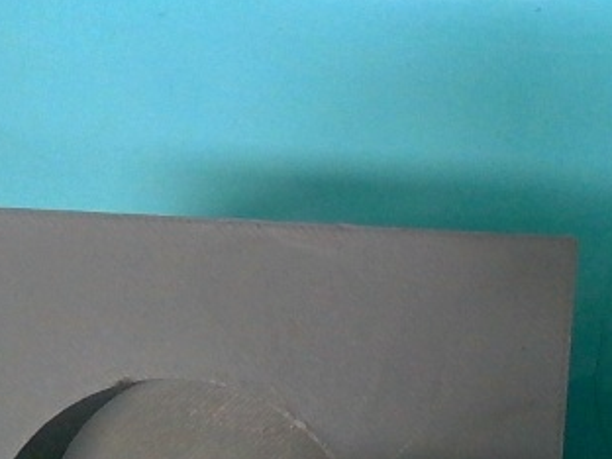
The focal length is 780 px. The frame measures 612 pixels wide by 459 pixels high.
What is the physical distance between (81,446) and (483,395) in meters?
0.053

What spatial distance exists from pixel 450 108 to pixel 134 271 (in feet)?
0.397

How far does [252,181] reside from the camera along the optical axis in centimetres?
20.1

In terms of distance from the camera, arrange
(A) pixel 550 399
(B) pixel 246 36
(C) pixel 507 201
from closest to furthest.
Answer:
(A) pixel 550 399
(C) pixel 507 201
(B) pixel 246 36

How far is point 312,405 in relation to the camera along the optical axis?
0.088m

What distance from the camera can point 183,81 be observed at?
0.698 feet

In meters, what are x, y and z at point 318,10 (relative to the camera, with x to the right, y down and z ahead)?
(0.004, -0.056, 0.210)

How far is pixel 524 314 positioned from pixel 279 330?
0.028 metres

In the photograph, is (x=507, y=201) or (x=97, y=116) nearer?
(x=507, y=201)

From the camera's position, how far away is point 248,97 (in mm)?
208

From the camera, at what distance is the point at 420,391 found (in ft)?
0.281

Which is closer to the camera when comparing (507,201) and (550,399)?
(550,399)

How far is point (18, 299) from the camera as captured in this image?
96 mm

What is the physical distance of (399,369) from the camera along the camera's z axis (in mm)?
86

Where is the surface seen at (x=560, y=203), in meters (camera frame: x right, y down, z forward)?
(0.061, -0.006, 0.184)

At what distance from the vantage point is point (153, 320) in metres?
0.093

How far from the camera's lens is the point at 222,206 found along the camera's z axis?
20.1cm

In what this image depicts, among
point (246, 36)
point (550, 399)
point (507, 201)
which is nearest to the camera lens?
point (550, 399)

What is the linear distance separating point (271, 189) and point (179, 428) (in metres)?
0.106

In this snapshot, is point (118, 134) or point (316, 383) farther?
point (118, 134)

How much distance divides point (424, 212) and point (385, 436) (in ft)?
0.360

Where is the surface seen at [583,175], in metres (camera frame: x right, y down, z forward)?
(0.066, -0.013, 0.184)
